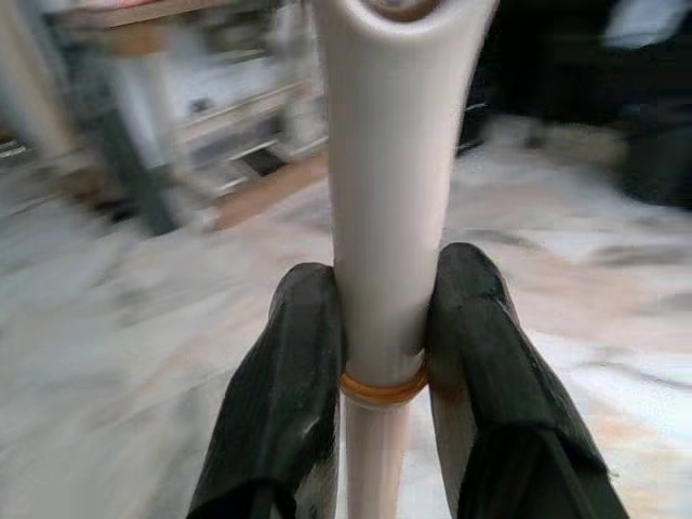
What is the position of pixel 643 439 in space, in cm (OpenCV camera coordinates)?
(55.7, 34.1, 83.7)

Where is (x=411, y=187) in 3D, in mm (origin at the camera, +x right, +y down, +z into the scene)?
(9, -11, 69)

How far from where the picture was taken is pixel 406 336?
8.8 centimetres

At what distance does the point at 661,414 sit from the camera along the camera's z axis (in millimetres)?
862

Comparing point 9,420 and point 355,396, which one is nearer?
point 355,396

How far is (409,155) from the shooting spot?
0.066 metres

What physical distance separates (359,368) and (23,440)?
1.150 m

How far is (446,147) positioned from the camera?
2.70 inches

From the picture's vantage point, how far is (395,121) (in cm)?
6.3

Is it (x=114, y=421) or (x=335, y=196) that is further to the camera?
(x=114, y=421)

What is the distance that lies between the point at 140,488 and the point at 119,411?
19.5cm

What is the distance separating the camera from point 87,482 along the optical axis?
2.805 feet

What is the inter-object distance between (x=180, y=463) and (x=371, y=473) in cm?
88.7

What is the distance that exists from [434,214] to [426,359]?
0.113ft

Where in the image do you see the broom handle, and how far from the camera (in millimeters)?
[394, 161], 66 millimeters

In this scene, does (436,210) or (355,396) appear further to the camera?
(355,396)

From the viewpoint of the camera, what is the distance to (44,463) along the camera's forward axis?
89.0cm

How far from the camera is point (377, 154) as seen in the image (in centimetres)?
6.5
